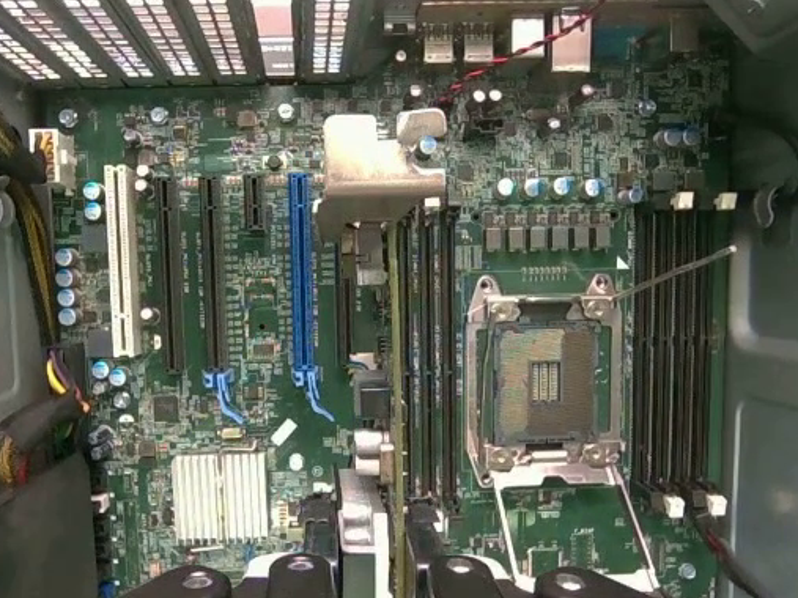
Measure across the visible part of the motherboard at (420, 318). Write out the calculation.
Real span ≈ 31.5 cm
Edges: (60, 318), (723, 318)
Span in pixels = 723 - 60 = 663 px
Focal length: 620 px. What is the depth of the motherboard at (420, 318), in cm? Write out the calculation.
Distance = focal length * real span / span in pixels = 620 * 31.5 / 663 = 29.5 cm
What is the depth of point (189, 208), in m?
0.288
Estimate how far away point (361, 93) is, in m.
0.287
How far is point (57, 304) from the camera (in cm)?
28.6
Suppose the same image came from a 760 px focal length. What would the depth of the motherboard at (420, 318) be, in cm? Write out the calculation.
Distance = focal length * real span / span in pixels = 760 * 31.5 / 663 = 36.1 cm
